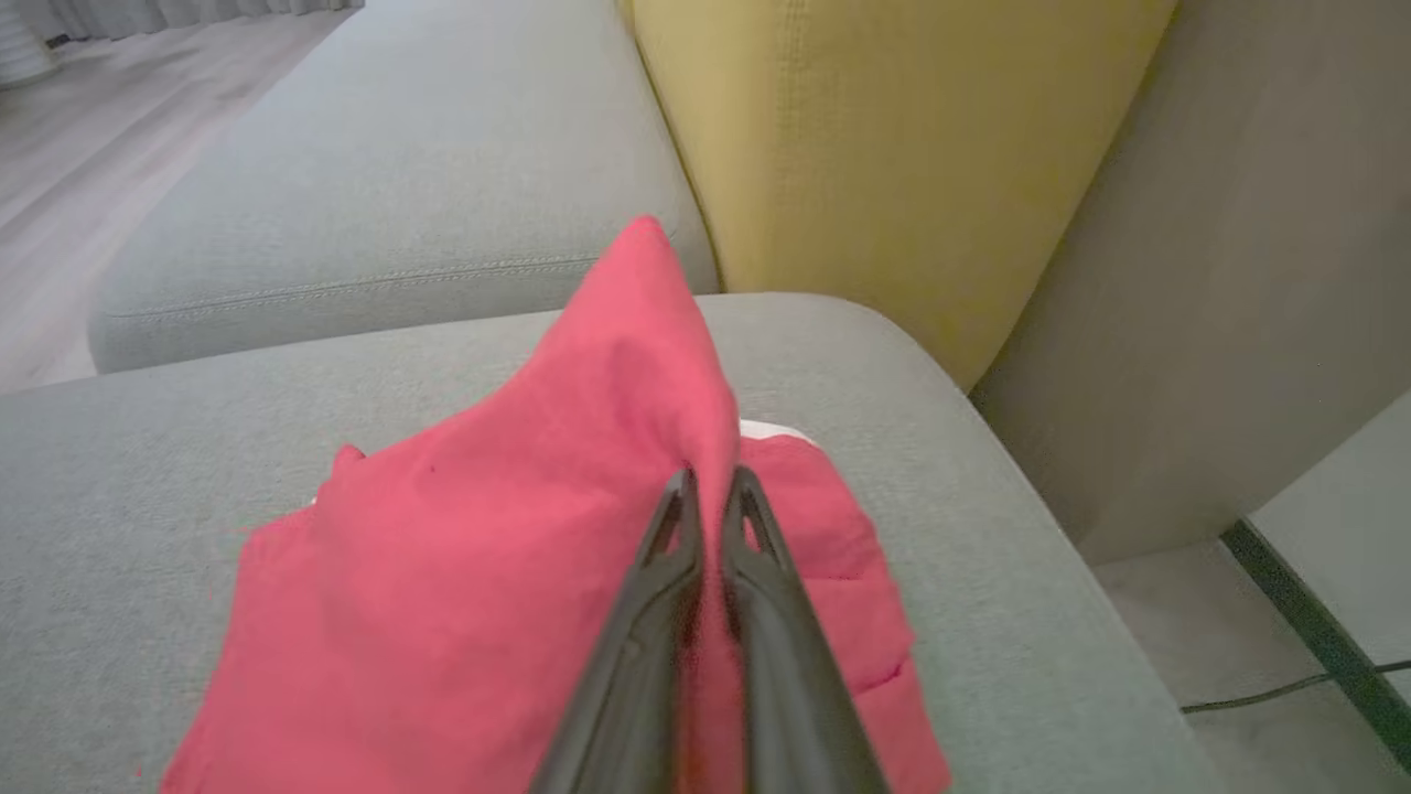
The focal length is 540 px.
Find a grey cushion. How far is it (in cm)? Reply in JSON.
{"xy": [413, 194], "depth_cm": 48.5}
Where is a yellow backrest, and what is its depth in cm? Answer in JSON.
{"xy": [894, 125], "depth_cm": 36.8}
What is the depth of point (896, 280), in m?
0.462
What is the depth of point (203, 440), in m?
0.270
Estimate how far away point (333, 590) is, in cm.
16.3
